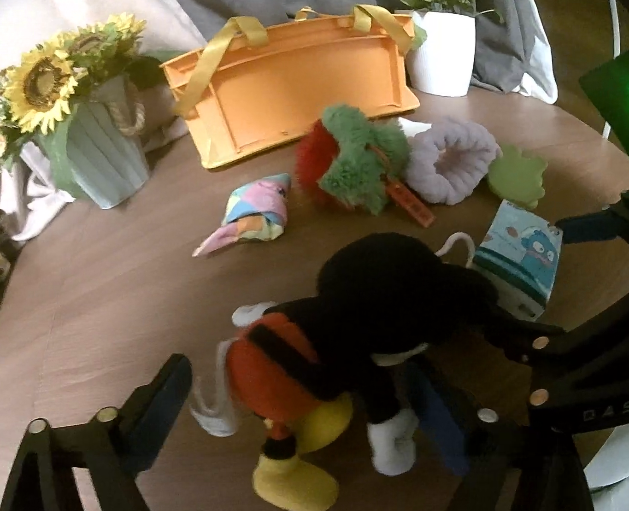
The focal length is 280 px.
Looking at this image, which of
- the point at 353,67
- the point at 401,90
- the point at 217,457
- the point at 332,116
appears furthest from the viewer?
the point at 401,90

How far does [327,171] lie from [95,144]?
0.956 feet

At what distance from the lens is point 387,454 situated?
7.6 cm

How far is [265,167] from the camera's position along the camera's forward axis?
0.283 meters

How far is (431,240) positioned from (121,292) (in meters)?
0.248

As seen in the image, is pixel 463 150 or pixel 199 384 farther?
pixel 463 150

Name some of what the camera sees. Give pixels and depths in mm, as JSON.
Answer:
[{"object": "table", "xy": [92, 289], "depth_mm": 212}, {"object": "mouse plush", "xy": [346, 325], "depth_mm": 99}]

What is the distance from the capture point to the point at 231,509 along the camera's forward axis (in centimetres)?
8.8

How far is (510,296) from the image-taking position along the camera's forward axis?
0.125 metres

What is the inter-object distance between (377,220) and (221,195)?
0.503 feet

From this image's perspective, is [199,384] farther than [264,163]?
No

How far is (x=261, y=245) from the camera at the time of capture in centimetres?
20.4

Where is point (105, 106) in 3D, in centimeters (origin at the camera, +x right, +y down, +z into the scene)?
(-23.9, -18.3, 23.0)

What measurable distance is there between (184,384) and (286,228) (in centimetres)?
14.1

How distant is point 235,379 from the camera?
87mm

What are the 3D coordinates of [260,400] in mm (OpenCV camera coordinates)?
(-18, 48, 84)

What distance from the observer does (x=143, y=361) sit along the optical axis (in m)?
0.152

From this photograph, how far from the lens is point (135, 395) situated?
0.225ft
